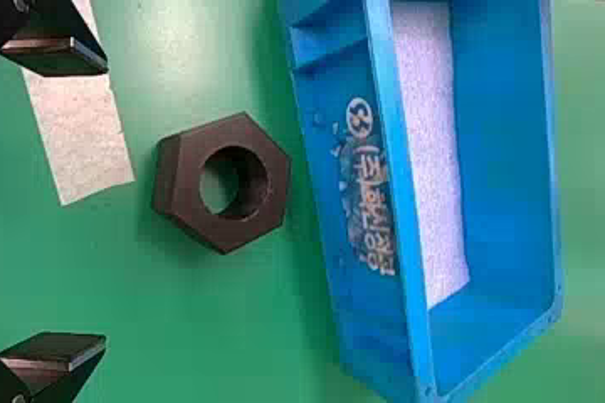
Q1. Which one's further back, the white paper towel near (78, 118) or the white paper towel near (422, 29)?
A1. the white paper towel near (422, 29)

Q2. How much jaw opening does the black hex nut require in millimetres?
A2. about 99 mm

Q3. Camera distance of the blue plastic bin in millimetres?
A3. about 273 mm

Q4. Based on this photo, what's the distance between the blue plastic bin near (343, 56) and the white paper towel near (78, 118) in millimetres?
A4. about 194 mm

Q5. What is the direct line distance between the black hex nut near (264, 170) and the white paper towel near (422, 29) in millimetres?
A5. about 251 mm

